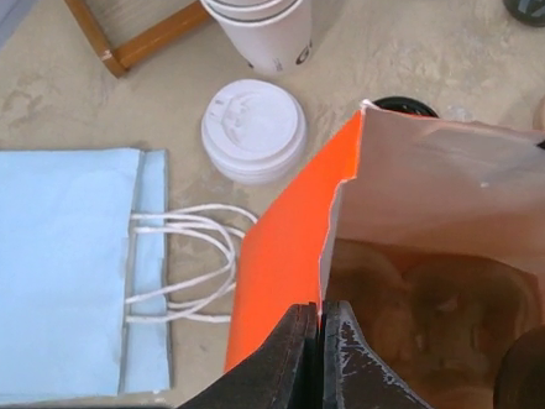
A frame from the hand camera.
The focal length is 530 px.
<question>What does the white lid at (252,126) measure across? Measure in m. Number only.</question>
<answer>0.087</answer>
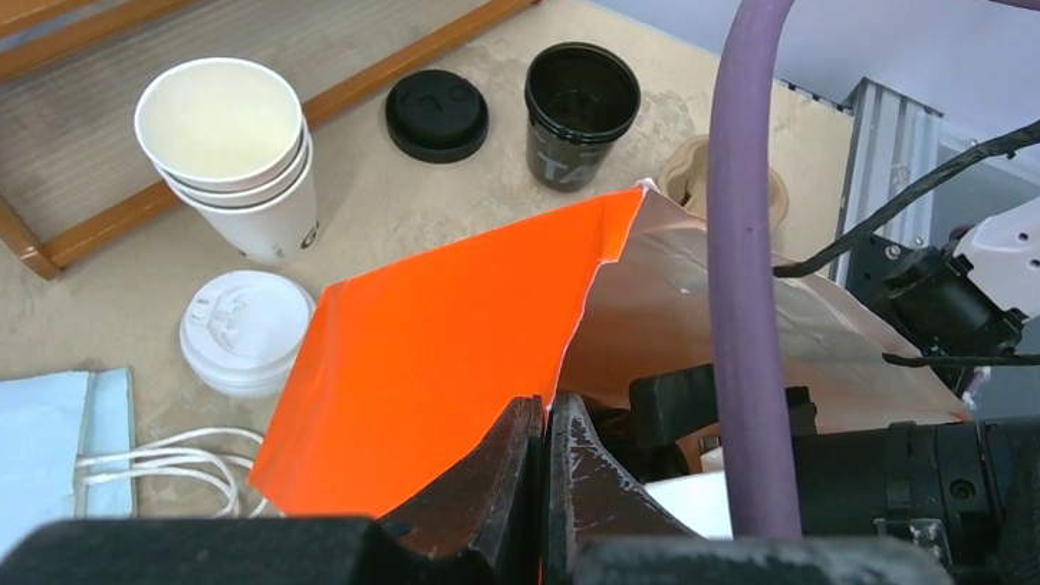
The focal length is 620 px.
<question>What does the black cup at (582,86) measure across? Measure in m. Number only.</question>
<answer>0.082</answer>
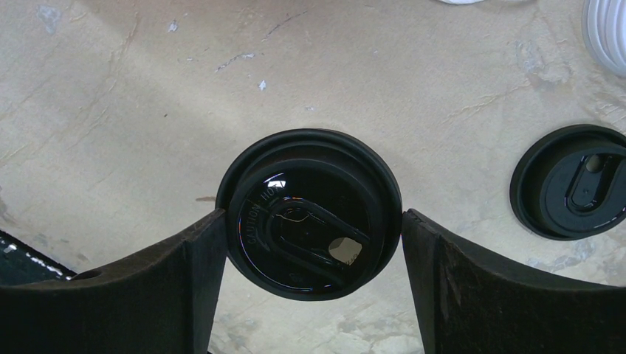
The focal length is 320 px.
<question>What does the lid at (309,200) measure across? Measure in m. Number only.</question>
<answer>0.079</answer>
